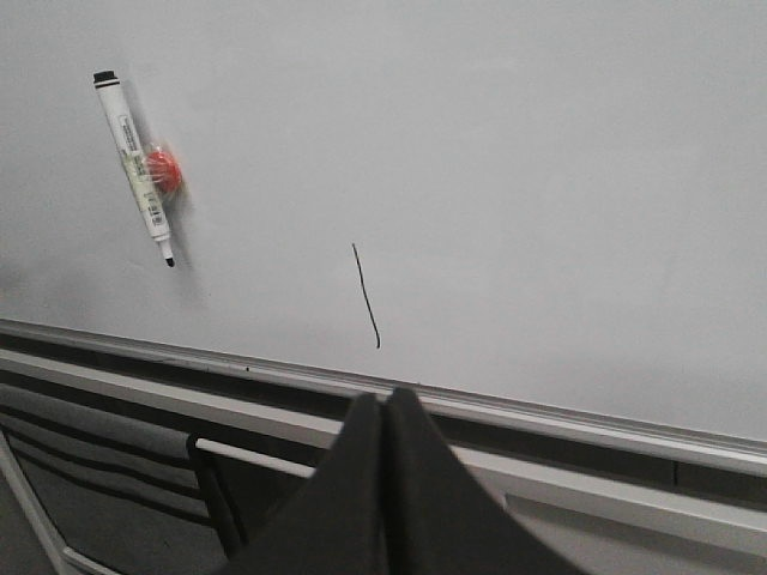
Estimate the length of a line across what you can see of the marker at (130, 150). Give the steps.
Physical size ≈ 13.7 cm
Edge pixels: (103, 72), (171, 266)
Size in pixels = √((171 - 103)² + (266 - 72)²) = 206 px
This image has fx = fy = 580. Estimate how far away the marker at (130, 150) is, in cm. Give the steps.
Distance = focal length · physical size / size in pixels = 580 · 13.7 / 206 = 38.6 cm
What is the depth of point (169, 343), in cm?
51.2
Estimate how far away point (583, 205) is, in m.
0.29
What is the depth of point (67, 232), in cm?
51.4
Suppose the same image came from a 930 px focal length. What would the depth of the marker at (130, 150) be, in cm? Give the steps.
Distance = focal length · physical size / size in pixels = 930 · 13.7 / 206 = 61.8 cm
